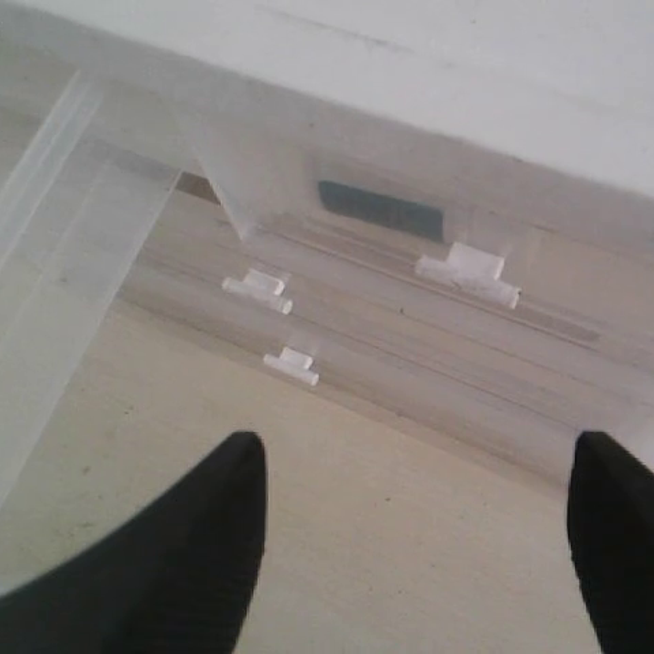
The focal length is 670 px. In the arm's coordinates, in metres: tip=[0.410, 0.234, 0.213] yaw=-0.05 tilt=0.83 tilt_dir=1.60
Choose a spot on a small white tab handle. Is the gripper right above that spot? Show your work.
Small white tab handle: at (472, 271)
Spot straight below the gripper: (451, 578)
Offset right in the image ≈ 0.011 m
Offset up in the image ≈ 0.064 m
Image right, in the arm's axes = (cos(yaw), sin(yaw)) = (cos(-0.05), sin(-0.05)) = (0.999, -0.050)
Image up, in the arm's axes = (-sin(yaw), cos(yaw)) = (0.050, 0.999)
Move = offset right × image right + offset up × image up = 0.011 × (0.999, -0.050) + 0.064 × (0.050, 0.999) = (0.014, 0.063) m
Target = tip + move = (0.410, 0.234) + (0.014, 0.063) = (0.424, 0.297) m
Length of the move = √(0.014² + 0.063²) = 0.065 m
Lined up (within 0.02 m)? 0.065 ≥ 0.02, so no
